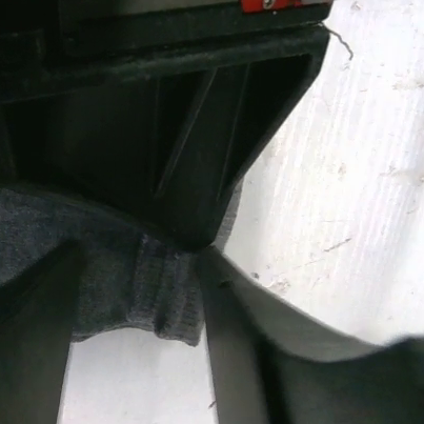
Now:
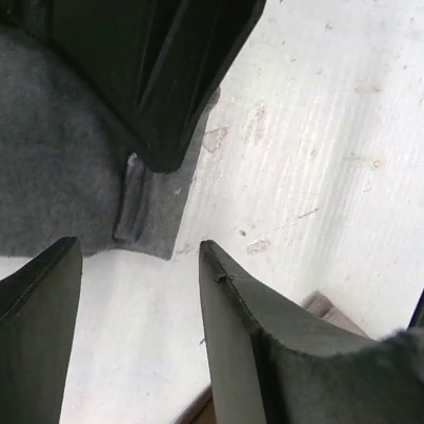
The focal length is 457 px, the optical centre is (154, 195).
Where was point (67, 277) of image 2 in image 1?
on the gripper
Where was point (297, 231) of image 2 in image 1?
[324, 268]
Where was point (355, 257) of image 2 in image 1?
[398, 292]
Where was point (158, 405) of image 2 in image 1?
out of view
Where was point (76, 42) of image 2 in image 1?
moved
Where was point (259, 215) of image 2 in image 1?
[275, 252]
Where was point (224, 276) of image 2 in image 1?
on the gripper
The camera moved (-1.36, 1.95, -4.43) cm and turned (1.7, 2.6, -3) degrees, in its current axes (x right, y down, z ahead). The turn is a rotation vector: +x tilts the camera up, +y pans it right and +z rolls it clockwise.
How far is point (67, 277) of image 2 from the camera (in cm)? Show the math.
Match in image 1: it moves with the camera, so can't triangulate
Depth ≈ 12.3 cm
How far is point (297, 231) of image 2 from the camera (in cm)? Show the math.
Match in image 1: (324, 268)
Lens distortion: small
With the camera's turn undone = (324, 268) rotated by (-1.7, -2.6, 3) degrees = (297, 289)
Parallax in y = 289 - 231 = 58 px
Pixels from centre = 289 - 195 = 94 px
Depth = (focal length * move down - pixels from centre * move ahead) / parallax = (457 * 1.95 - 94 * (-4.43)) / 58 = (891.15 - (-416.42)) / 58 = 1307.57 / 58 = 22.5 cm
